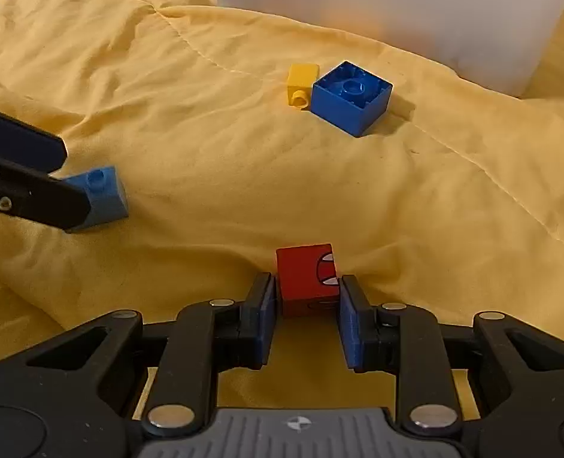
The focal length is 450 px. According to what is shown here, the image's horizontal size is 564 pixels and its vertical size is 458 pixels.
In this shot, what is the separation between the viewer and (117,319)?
9.1cm

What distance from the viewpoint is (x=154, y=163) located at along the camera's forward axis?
19.8 cm

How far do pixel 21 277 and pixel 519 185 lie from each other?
0.224 m

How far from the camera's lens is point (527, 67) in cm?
22.9

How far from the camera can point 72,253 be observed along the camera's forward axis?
0.165 meters

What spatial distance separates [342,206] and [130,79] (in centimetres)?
14.3

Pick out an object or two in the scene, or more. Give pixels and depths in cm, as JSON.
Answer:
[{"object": "red brick", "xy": [306, 279], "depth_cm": 13.5}]

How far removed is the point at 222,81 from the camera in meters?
0.235

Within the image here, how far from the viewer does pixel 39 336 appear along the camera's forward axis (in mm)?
142

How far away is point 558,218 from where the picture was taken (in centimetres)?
18.2

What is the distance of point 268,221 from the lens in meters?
0.181

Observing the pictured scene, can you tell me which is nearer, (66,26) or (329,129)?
(329,129)

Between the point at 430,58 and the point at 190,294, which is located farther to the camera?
the point at 430,58

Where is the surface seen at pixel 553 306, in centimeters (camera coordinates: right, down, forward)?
(10.9, 3.4, 15.5)

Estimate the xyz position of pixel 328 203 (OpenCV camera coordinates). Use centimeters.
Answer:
(1.9, -1.1, 18.7)

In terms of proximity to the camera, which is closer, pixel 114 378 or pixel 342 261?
pixel 114 378

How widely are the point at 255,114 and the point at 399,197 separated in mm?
85

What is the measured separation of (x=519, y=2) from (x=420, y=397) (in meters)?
0.227
